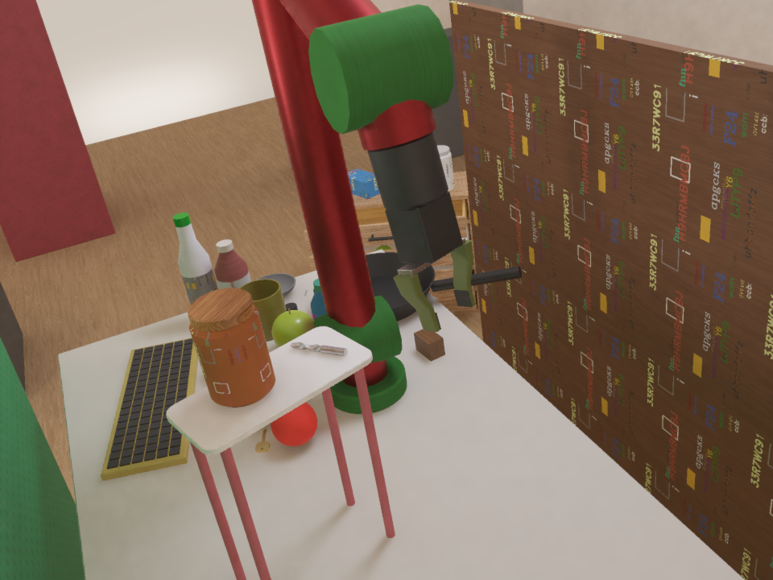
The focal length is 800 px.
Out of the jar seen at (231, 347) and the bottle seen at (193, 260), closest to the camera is the jar.
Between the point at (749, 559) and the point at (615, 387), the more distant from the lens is the point at (615, 387).
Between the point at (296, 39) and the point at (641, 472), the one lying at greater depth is the point at (641, 472).
